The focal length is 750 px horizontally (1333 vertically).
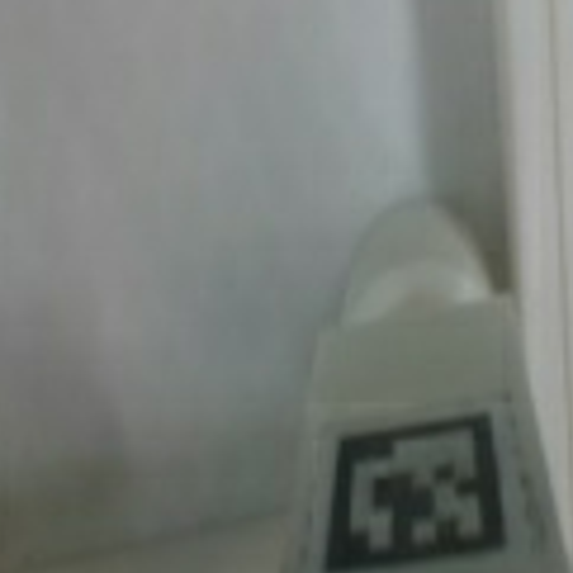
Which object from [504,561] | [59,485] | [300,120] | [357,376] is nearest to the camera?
[504,561]

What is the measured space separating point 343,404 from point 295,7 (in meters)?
0.059

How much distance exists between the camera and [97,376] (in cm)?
16.8

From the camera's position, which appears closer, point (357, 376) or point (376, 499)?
point (376, 499)

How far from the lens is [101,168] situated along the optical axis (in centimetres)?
16.0

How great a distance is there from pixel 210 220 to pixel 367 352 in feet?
0.173

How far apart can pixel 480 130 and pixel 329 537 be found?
7.7 cm

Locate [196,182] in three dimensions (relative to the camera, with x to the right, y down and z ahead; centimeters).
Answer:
(-1.8, -1.2, 15.8)

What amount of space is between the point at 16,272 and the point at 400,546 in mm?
110

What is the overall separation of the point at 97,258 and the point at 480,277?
0.081m

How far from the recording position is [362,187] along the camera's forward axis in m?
0.153

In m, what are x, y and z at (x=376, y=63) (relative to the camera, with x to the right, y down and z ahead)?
(0.018, -0.025, 0.149)

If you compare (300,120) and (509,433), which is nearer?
(509,433)

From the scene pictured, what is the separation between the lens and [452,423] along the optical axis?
9.8cm

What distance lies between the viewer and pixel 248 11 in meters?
0.151

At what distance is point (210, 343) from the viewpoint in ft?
0.536

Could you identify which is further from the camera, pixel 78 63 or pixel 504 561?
pixel 78 63

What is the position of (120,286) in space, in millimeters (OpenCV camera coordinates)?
(-35, 0, 164)

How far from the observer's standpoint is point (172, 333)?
0.164 meters

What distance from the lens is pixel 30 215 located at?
0.538 ft

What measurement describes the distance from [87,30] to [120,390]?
0.043 metres

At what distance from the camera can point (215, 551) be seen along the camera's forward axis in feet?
0.534

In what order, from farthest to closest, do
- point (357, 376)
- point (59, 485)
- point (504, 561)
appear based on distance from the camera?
point (59, 485), point (357, 376), point (504, 561)
